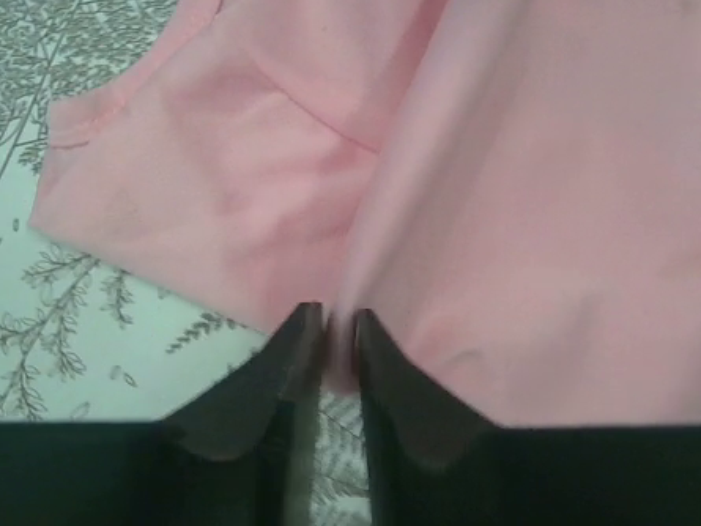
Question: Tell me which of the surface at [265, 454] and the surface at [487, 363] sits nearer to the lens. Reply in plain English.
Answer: The surface at [265, 454] is closer to the camera.

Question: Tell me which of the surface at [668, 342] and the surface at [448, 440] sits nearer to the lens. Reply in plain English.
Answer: The surface at [448, 440] is closer to the camera.

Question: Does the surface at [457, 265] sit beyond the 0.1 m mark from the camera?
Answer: yep

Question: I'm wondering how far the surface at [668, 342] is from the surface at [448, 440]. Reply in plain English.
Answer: It's about 0.16 m.

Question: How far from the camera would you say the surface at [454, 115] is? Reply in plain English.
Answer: 0.18 m from the camera.

